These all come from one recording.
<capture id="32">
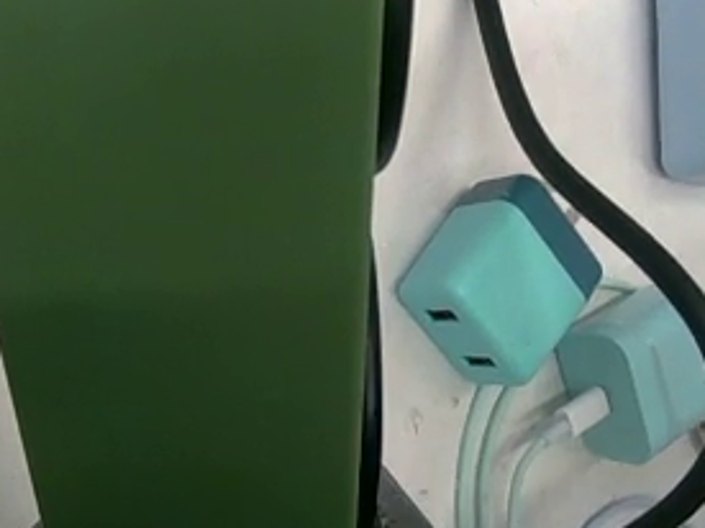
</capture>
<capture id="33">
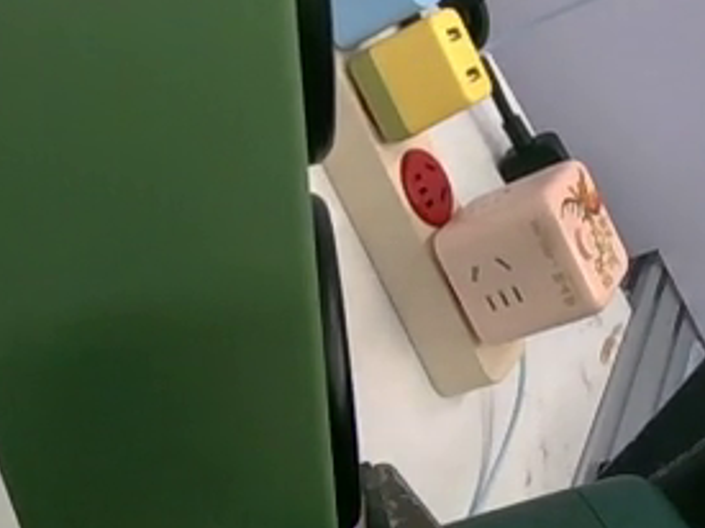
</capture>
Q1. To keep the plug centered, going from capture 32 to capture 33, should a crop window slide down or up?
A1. up

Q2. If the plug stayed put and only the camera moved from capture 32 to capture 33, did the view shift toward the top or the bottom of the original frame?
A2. the bottom

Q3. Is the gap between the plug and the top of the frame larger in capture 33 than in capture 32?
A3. no

